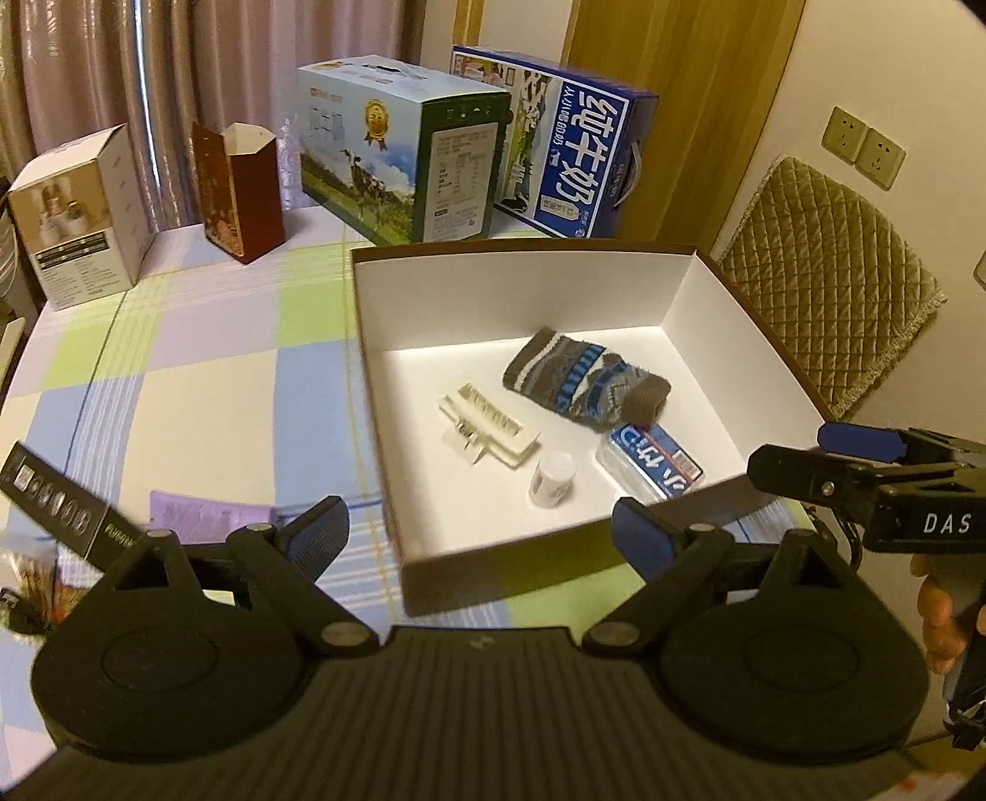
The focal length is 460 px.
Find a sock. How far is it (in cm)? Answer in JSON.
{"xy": [577, 379], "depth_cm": 39.8}
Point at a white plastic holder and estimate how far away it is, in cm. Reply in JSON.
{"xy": [480, 426], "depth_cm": 35.4}
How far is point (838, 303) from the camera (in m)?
0.620
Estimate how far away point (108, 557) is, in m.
0.211
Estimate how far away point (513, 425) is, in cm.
36.1
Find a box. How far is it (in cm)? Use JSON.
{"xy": [402, 145], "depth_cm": 41.3}
